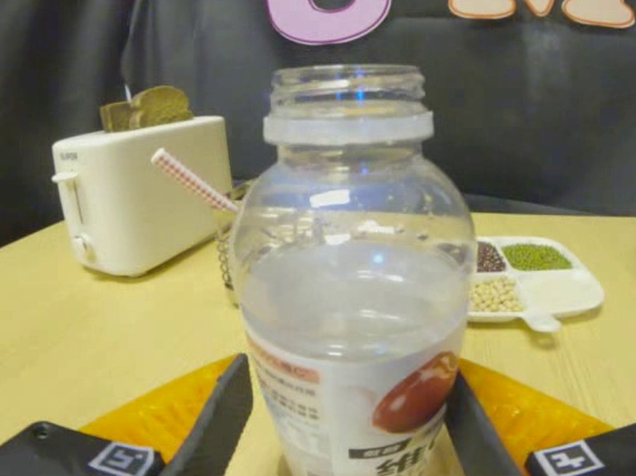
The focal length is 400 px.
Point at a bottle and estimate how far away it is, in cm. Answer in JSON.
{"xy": [352, 291], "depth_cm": 8.2}
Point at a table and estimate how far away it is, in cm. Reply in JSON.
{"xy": [58, 340], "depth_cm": 24.3}
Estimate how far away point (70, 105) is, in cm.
67.1
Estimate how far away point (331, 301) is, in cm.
8.2
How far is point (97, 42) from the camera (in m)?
0.68
